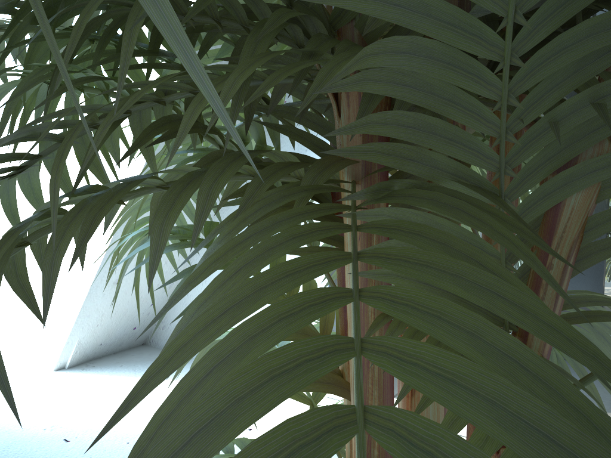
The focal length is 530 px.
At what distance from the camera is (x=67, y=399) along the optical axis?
1835mm

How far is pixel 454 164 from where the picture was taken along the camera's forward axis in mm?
248

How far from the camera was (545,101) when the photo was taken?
0.22m

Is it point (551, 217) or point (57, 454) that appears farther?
point (57, 454)

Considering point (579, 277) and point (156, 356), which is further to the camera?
point (156, 356)

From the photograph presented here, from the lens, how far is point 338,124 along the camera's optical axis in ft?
1.00

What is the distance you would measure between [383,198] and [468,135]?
47mm

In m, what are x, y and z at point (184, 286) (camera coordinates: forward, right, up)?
(0.22, -0.05, -0.02)

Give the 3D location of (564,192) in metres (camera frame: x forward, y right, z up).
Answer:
(0.25, 0.12, 0.02)

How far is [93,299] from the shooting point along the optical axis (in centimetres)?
197

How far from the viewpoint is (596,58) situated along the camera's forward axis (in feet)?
0.69

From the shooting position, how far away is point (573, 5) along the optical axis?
0.19 meters

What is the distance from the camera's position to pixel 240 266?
0.68ft

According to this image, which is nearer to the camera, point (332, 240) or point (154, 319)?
point (154, 319)

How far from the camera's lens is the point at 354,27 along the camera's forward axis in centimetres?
29

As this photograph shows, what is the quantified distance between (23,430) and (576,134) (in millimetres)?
1810

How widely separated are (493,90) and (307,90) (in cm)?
14

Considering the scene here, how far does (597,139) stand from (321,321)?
9.8 inches

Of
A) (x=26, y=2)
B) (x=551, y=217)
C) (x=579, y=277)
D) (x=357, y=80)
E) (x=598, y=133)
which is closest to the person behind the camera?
(x=357, y=80)

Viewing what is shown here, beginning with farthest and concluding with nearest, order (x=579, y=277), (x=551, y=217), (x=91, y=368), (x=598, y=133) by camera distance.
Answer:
(x=91, y=368), (x=579, y=277), (x=551, y=217), (x=598, y=133)

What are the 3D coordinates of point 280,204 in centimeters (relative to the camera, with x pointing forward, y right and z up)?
(25, -1, 1)

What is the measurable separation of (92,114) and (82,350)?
212cm

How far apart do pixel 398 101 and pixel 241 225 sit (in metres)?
0.10
